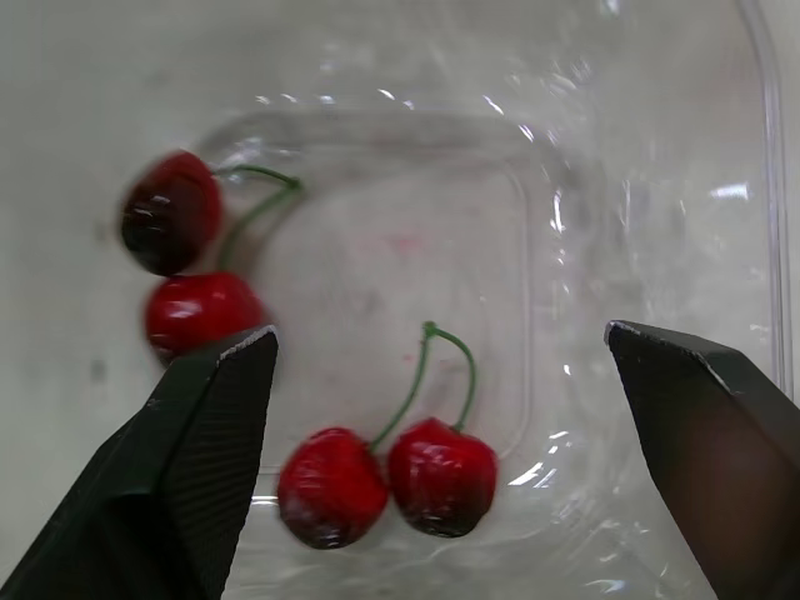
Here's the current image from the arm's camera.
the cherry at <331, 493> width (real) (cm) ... 3.0
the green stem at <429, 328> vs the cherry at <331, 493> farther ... green stem
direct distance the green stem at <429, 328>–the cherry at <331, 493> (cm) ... 5.8
